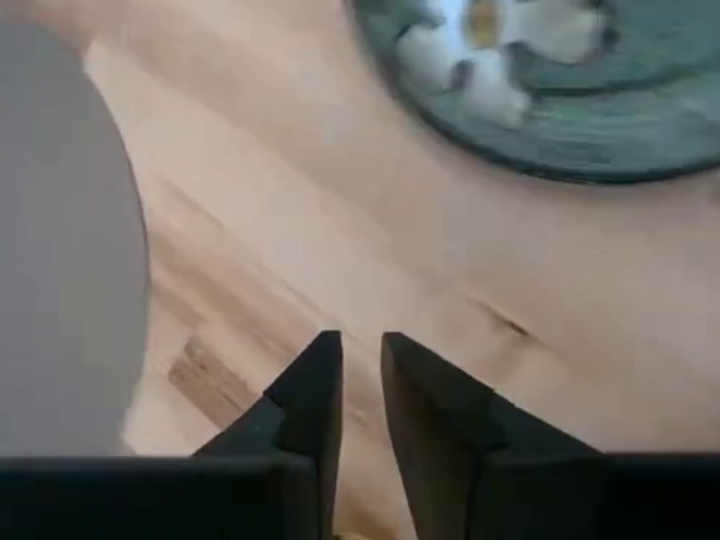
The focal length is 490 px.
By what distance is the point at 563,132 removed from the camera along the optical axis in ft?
0.669

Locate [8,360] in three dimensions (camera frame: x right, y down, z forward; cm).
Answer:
(-20.7, 5.3, 26.9)

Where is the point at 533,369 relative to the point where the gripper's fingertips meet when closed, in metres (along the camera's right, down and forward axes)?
(0.072, 0.024, 0.105)

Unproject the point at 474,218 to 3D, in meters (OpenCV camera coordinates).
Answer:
(0.050, -0.023, 0.218)

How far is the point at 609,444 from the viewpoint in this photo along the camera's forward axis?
20.9 centimetres

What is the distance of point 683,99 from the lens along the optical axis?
199 millimetres

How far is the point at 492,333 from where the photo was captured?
21.7 centimetres

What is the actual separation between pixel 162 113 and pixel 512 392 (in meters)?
0.218

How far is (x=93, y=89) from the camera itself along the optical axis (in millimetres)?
255

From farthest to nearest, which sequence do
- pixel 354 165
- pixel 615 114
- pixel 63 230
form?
pixel 63 230 → pixel 354 165 → pixel 615 114

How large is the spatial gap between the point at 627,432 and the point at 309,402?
18.6 cm

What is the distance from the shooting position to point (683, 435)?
204 mm

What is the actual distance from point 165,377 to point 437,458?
0.691 feet

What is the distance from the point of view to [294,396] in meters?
0.072

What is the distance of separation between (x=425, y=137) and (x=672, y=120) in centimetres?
9.7

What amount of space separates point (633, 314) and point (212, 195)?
7.76 inches

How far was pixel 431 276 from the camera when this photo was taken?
0.728 ft

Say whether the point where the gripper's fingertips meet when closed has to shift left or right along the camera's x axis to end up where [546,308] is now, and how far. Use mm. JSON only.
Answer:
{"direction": "right", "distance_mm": 77}

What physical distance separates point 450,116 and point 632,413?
145 millimetres

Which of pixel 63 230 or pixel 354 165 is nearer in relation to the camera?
pixel 354 165

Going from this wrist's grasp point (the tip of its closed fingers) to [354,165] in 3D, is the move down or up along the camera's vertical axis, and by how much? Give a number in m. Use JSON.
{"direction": "up", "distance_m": 0.067}

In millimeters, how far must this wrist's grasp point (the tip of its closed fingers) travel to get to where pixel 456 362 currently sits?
120

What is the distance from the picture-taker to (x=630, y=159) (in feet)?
0.665

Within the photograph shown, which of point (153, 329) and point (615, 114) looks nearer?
point (615, 114)

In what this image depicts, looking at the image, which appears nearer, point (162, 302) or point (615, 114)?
point (615, 114)

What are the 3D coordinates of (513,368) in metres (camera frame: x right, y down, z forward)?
(0.066, 0.042, 0.216)

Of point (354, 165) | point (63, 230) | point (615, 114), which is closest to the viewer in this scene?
point (615, 114)
